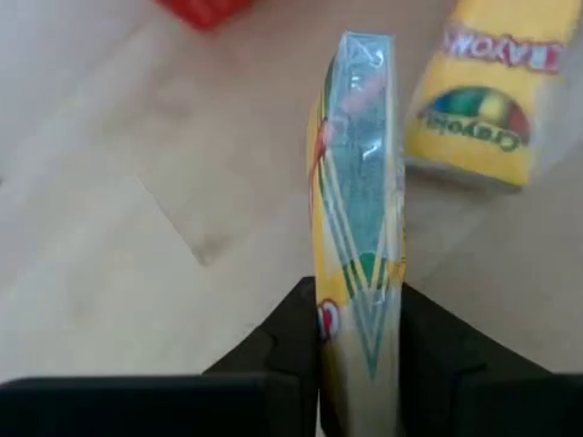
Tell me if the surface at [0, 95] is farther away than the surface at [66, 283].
Yes.

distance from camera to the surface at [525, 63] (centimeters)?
9.3 centimeters.

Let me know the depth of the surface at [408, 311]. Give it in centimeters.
8.1 centimeters.

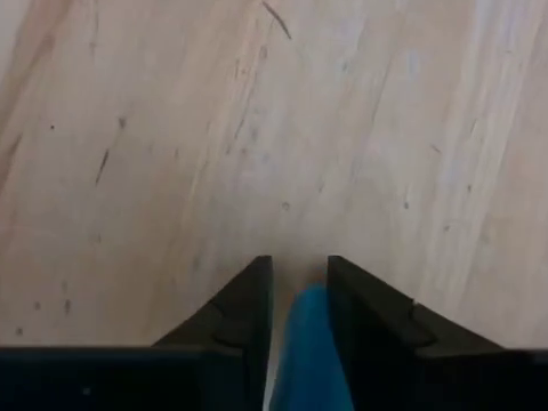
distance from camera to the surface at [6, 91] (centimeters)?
8.2 centimeters.

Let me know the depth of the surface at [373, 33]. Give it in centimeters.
9.9 centimeters.

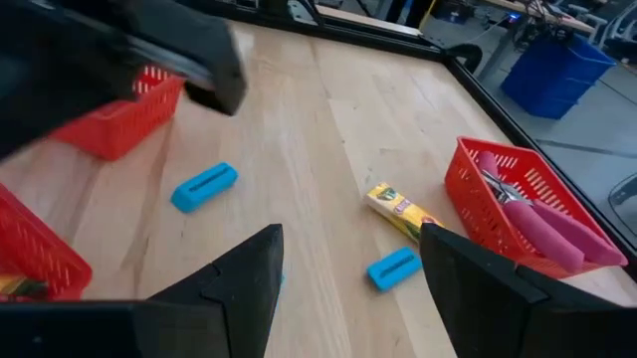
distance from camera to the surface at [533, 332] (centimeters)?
5.7 centimeters.

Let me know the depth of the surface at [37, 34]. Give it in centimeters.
12.1 centimeters.

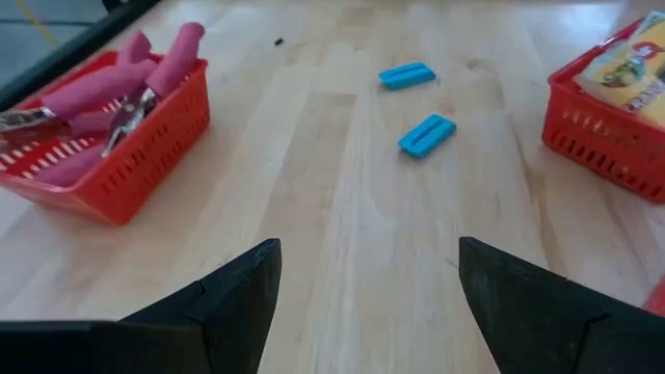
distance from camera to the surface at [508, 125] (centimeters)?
28.6 centimeters.

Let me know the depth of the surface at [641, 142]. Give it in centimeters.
20.8 centimeters.

